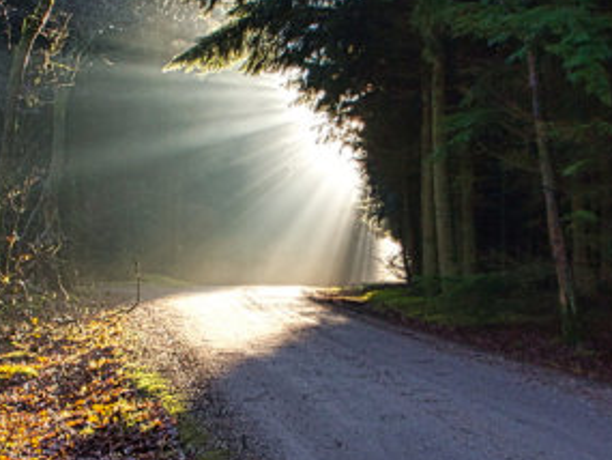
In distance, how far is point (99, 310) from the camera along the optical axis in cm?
1668

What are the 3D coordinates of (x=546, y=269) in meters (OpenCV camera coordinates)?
(4.68, 0.78, 15.56)

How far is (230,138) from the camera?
38612 mm

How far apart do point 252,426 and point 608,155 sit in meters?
8.43

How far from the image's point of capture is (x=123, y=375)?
940cm

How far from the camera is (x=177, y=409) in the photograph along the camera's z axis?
303 inches

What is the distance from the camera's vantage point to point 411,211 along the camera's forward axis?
24.0 metres

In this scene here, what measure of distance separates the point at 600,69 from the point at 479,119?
3507 millimetres

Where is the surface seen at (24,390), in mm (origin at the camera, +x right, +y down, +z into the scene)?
(-3578, 2031, 9054)

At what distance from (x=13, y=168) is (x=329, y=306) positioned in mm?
8734

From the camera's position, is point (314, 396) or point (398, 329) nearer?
point (314, 396)

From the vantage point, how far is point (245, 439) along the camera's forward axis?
6.70 metres

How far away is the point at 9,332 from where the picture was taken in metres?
12.4

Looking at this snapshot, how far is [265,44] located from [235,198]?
22837 mm

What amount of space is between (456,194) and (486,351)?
26.6 feet

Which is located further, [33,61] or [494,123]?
[33,61]

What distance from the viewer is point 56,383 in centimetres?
942

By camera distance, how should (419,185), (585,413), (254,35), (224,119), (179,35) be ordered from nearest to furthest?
(585,413), (254,35), (419,185), (179,35), (224,119)

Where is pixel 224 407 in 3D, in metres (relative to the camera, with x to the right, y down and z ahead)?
(-0.89, 1.87, 7.83)

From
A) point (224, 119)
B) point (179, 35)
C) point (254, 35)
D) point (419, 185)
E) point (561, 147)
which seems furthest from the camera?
point (224, 119)

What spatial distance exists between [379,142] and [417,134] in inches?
42.5

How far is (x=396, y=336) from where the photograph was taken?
1342cm

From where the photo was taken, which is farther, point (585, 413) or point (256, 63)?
point (256, 63)
